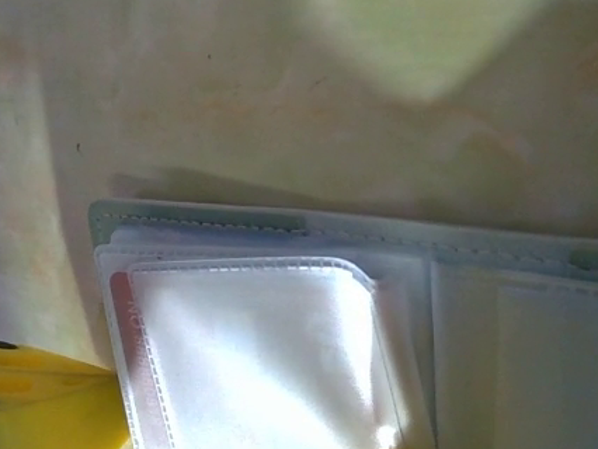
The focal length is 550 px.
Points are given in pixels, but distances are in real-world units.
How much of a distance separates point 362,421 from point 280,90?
0.187 ft

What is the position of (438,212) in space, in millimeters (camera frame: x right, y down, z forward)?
(20, -2, 79)

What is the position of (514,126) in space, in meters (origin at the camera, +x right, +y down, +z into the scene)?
(0.028, -0.013, 0.070)

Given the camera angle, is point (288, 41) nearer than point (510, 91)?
No

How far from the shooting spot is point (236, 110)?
100 mm

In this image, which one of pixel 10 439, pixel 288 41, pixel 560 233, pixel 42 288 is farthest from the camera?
pixel 42 288

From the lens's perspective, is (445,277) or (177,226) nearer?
(445,277)

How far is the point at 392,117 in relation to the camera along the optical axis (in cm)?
8.0

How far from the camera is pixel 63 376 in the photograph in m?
0.136

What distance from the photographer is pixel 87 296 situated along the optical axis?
0.496 ft

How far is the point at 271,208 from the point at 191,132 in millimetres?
23

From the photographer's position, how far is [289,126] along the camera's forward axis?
9.3 centimetres

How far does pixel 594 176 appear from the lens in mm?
65

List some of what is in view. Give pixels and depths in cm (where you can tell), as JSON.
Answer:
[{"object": "red-edged credit card", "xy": [124, 316], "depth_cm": 11.7}, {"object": "clear sleeve", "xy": [258, 364]}]

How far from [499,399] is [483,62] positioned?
0.156 feet

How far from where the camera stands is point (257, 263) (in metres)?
0.092

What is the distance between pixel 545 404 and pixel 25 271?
0.506 feet

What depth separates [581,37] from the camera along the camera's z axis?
2.46 inches
